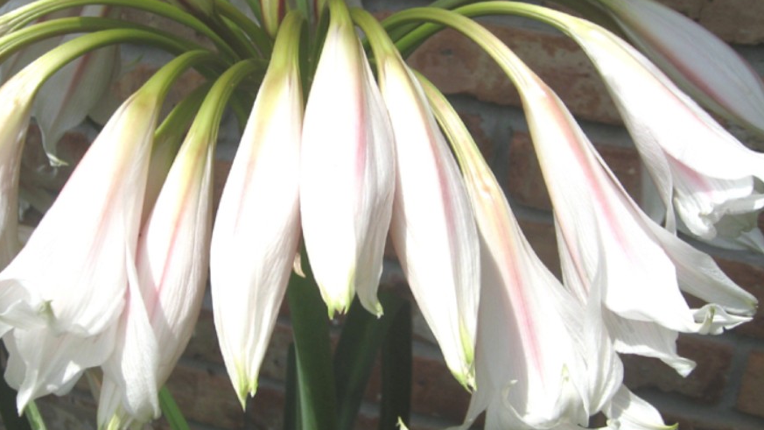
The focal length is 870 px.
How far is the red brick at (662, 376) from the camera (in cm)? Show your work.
Edge pixels: (621, 357), (726, 375)
Physical span ≈ 10.3 cm
Span in the image = sqrt((726 - 621)^2 + (375 - 357)^2) = 107 px
Depth = focal length * physical span / span in the image = 870 * 10.3 / 107 = 83.7 cm
